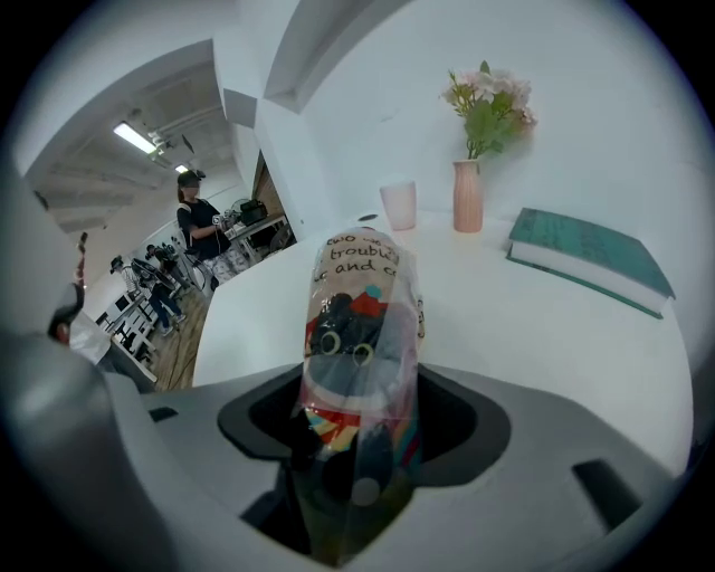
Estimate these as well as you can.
Which object, pixel <268, 141> or pixel <253, 179>, has more distance to the camera?
The farther one is pixel <253, 179>.
Let me know whether pixel <235, 197> is farther from the camera than 8000 millimetres.
no
Determine whether the cup at <399, 206> is located at a distance greater than 800 millimetres from the camera.
no
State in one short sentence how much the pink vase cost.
I can't tell the vase's price from the photo.
How much is the distance from pixel <495, 164> to pixel <235, 197> in millimetres? Roughly is fine.
I'd say 5767 millimetres.
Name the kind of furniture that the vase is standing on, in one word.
Table
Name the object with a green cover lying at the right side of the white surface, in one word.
Book
